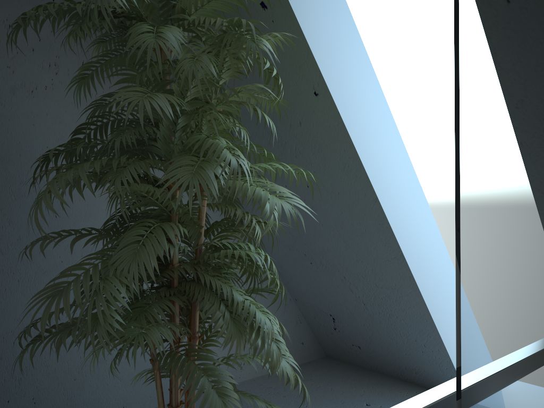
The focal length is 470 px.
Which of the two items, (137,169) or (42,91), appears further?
(42,91)

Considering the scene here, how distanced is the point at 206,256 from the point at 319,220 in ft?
3.94

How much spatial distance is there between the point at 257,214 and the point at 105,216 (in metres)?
0.91

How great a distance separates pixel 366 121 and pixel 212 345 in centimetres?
118

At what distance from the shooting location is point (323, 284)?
2960mm

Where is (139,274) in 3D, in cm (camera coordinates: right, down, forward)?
(-41, 22, 146)

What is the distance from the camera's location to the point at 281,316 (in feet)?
10.8

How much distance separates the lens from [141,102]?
45.1 inches

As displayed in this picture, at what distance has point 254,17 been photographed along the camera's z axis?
6.50ft

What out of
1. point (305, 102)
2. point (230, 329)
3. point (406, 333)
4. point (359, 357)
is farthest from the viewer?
point (359, 357)

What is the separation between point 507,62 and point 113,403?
257cm

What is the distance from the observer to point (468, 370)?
1.48 feet

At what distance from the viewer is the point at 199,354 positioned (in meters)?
1.43

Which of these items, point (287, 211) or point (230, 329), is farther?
point (230, 329)

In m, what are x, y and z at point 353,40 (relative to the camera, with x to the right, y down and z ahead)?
(0.36, -0.72, 2.07)

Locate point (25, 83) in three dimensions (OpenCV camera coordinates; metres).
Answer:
(-1.17, -0.57, 2.23)

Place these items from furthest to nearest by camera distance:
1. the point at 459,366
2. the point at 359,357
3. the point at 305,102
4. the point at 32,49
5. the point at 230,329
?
the point at 359,357
the point at 32,49
the point at 305,102
the point at 230,329
the point at 459,366

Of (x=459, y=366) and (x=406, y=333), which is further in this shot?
(x=406, y=333)

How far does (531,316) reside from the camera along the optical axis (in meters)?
0.55

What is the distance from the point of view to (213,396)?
133cm

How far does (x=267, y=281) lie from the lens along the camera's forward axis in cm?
320

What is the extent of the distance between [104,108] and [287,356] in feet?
3.71

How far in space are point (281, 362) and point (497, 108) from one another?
109cm
